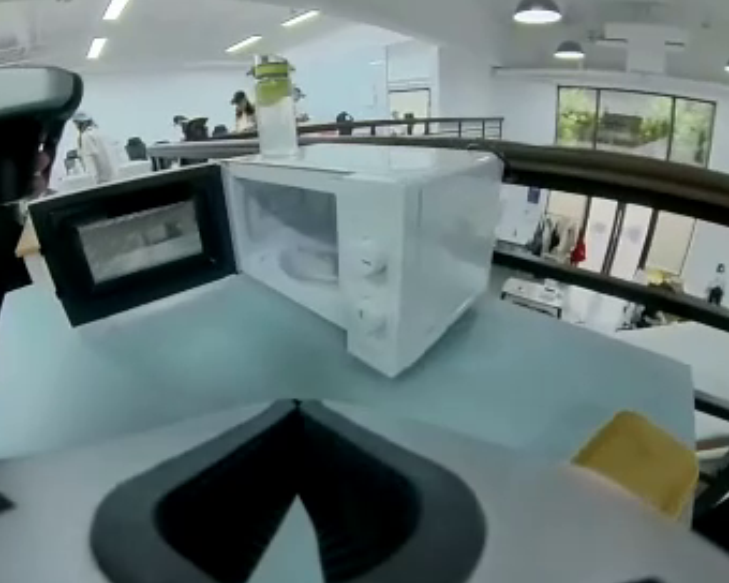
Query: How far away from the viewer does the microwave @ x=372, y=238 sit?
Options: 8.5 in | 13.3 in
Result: 13.3 in
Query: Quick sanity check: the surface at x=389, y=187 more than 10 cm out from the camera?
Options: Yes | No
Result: Yes
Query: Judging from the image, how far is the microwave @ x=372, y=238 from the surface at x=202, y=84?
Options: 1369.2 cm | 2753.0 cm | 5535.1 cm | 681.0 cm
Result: 681.0 cm
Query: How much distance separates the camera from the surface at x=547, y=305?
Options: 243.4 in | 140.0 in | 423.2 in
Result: 243.4 in
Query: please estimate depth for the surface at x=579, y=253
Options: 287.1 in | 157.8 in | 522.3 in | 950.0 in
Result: 287.1 in
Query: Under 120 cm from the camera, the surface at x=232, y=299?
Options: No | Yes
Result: Yes
